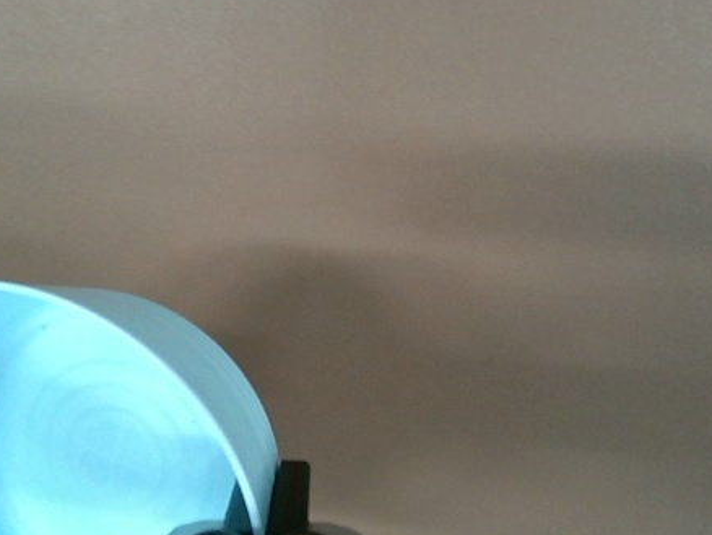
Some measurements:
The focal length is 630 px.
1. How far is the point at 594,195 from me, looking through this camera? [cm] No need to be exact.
23cm
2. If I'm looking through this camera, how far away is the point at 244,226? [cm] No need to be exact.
24cm
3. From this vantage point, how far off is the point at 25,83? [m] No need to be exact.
0.23m
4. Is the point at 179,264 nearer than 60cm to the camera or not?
yes
